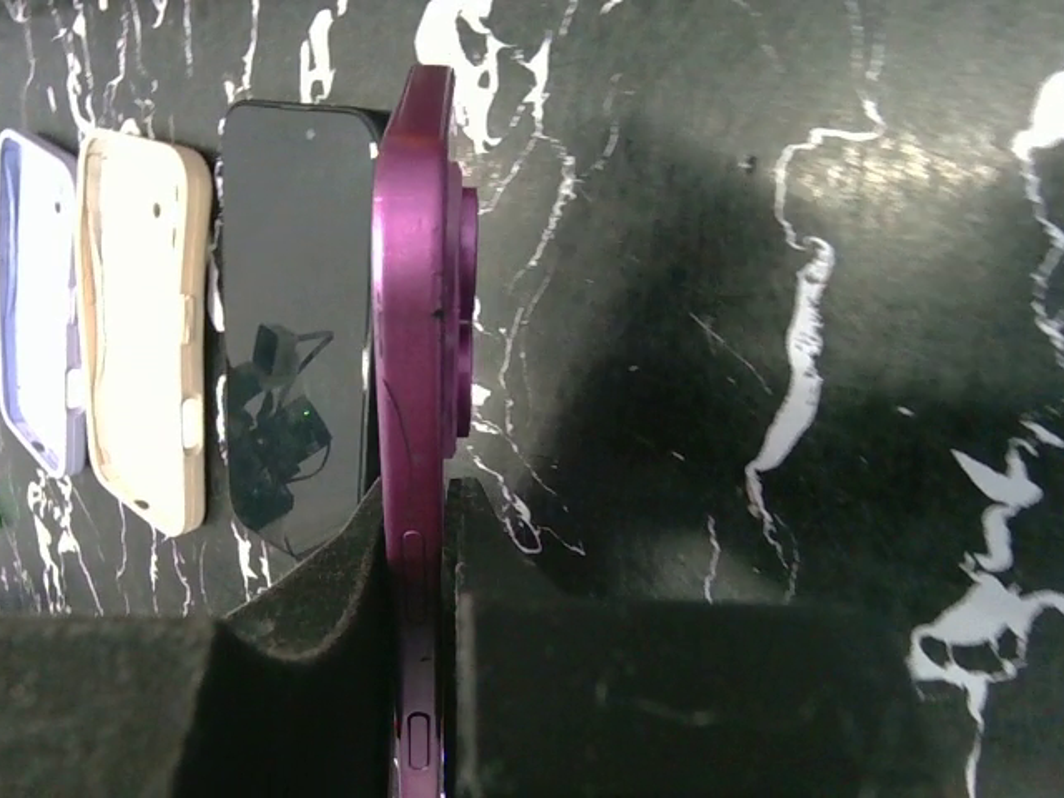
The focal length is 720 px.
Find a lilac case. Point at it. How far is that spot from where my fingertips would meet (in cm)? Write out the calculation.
Where the fingertips would meet: at (426, 492), depth: about 14.9 cm
Lilac case: at (35, 192), depth: about 32.7 cm
Forward = object depth - fingertip depth = 32.7 - 14.9 = 17.8 cm
Right of the fingertips: about -18.9 cm
Down from the fingertips: about -11.6 cm
Distance = sqrt(forward^2 + right^2 + down^2) = sqrt(17.8^2 + (-18.9)^2 + (-11.6)^2) = 28.4 cm
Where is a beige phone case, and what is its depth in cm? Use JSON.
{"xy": [143, 178], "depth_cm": 26.5}
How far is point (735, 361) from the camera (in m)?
0.152
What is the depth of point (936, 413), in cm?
13.1
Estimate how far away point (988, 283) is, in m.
0.123
